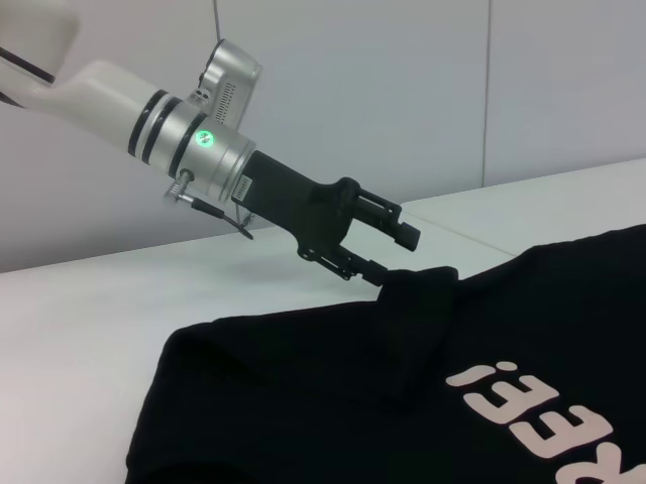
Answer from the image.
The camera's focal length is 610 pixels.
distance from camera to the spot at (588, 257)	25 inches.
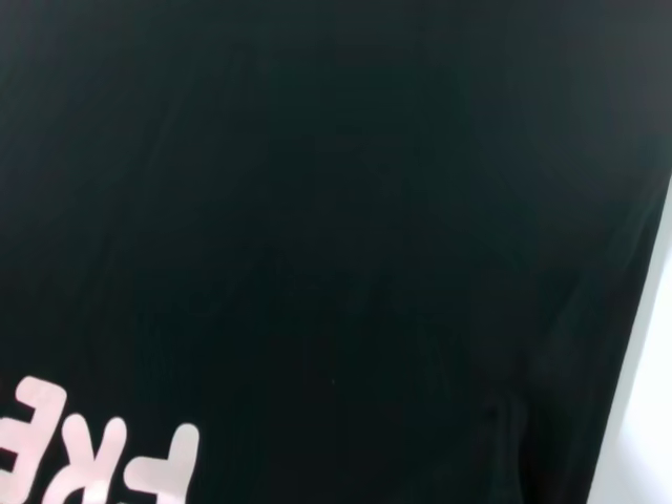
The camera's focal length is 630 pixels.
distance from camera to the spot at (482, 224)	11 inches.
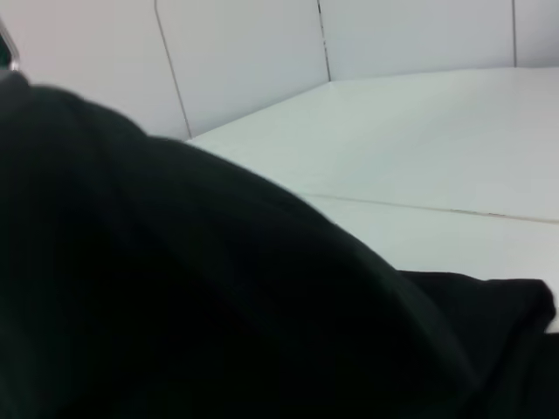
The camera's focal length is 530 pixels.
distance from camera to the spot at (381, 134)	28 inches.
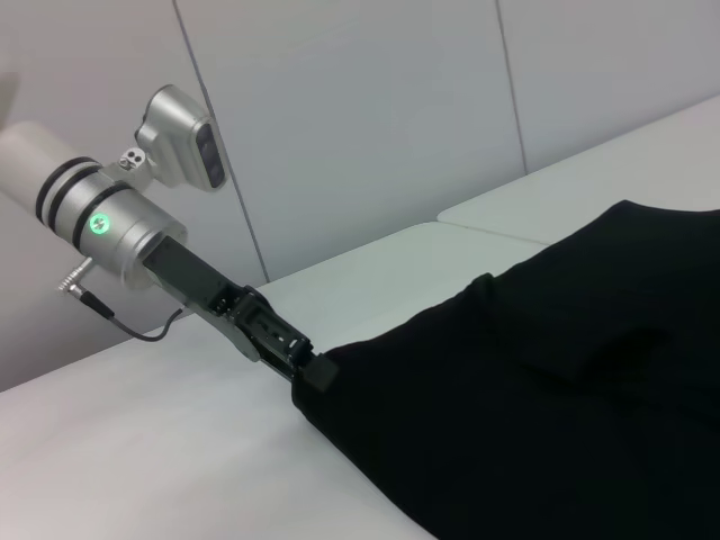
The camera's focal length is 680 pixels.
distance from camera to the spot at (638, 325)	19 inches.
